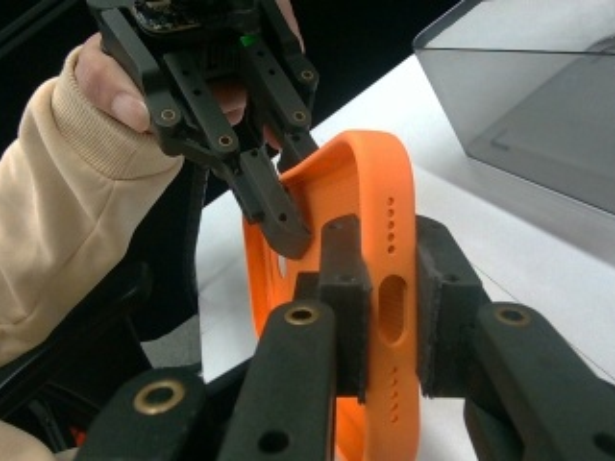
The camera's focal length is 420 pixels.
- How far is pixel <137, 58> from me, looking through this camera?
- Roughly 16 centimetres
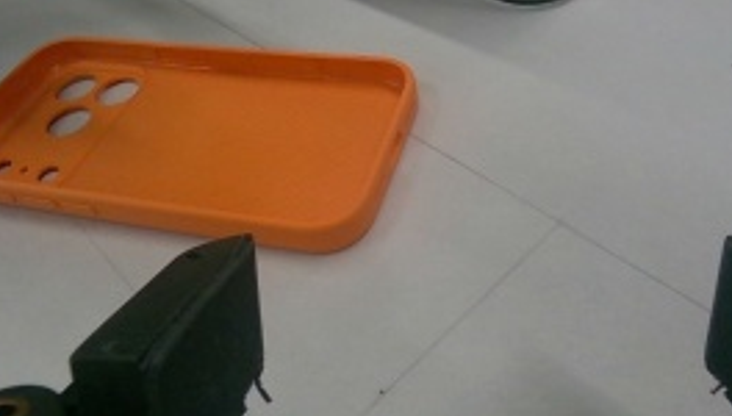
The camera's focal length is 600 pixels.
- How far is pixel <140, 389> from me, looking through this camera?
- Roughly 6 centimetres
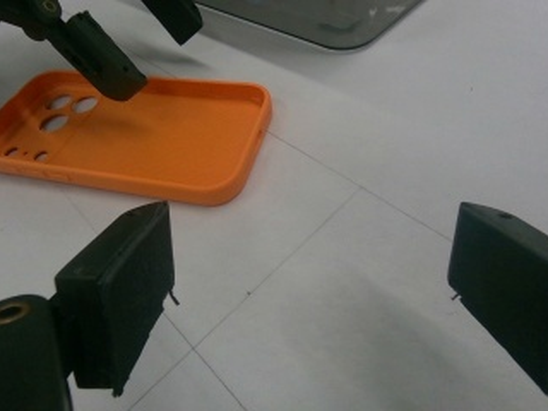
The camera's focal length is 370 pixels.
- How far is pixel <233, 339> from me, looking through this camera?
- Roughly 13 centimetres
